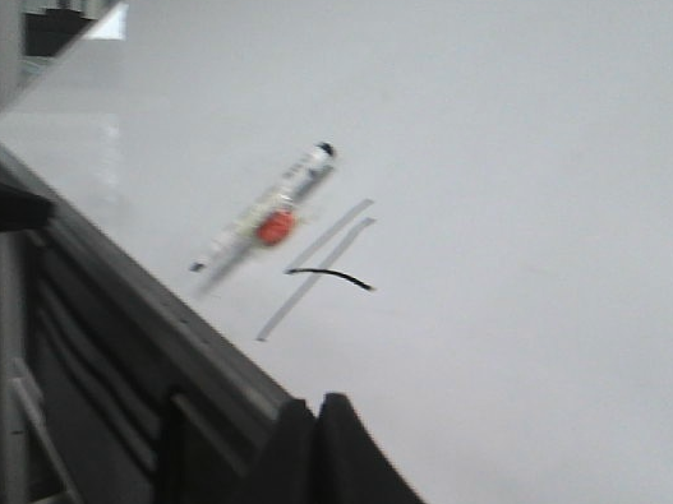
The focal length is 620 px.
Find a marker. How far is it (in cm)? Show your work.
Pixel: (296, 181)
Opposite edges: (211, 264), (332, 148)
Size in the image = √((332 − 211)² + (264 − 148)²) = 168 px
True size ≈ 12.0 cm
Depth = focal length × true size / size in the image = 620 × 12.0 / 168 = 44.3 cm
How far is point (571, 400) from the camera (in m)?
0.282
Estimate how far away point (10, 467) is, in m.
1.177
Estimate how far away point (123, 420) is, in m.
0.617
